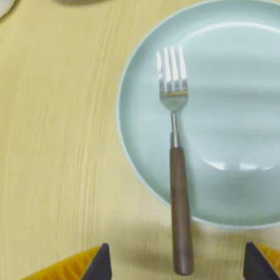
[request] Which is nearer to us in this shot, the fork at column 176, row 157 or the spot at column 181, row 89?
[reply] The fork at column 176, row 157 is nearer the lens.
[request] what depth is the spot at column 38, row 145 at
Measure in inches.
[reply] It's about 10.5 in away.
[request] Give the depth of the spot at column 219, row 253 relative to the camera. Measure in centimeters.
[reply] Close to 19.8 cm.
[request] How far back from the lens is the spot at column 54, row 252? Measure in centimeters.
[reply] Somewhere near 23.9 cm.
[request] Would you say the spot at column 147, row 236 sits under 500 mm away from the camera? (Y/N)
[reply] Y
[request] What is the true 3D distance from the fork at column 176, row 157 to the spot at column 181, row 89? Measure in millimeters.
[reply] 74 mm or so.
